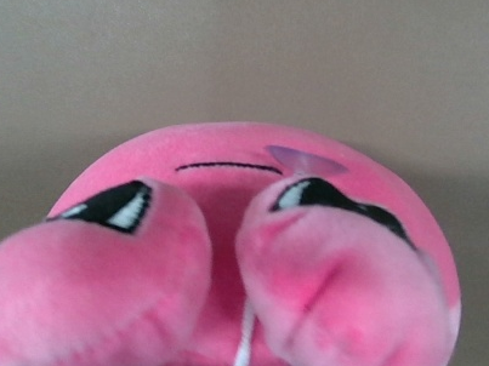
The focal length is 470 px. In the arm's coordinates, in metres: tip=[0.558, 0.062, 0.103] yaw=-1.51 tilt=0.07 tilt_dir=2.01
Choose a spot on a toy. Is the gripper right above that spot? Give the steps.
Toy: at (104, 304)
Going straight down, the gripper lands at: (226, 341)
Gap right in the image ≈ -0.015 m
Gap up in the image ≈ 0.042 m
Image right, in the arm's axes = (cos(yaw), sin(yaw)) = (cos(-1.51), sin(-1.51)) = (0.061, -0.998)
Image up, in the arm's axes = (-sin(yaw), cos(yaw)) = (0.998, 0.061)
Move = gap right · image right + gap up · image up = -0.015 · (0.061, -0.998) + 0.042 · (0.998, 0.061) = (0.041, 0.018) m
New position = tip + move = (0.558, 0.062) + (0.041, 0.018) = (0.599, 0.080) m
Distance to move = √(0.041² + 0.018²) = 0.045 m
Lined up (within 0.02 m)? 0.045 ≥ 0.02, so no
